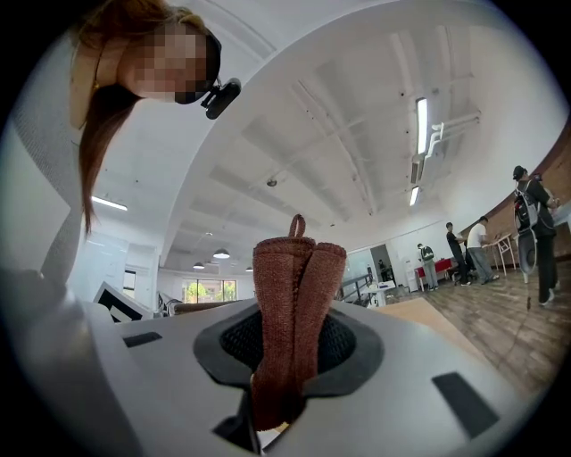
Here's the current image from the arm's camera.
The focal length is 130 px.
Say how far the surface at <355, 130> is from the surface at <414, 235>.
4.63 meters
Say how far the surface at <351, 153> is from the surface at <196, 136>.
3.28 meters
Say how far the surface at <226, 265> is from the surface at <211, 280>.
1.41 meters
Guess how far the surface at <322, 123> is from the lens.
2.01 meters
